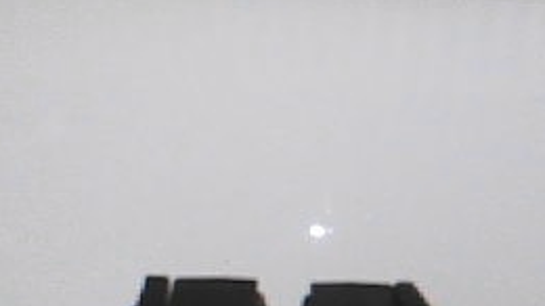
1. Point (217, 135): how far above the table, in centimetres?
0.0
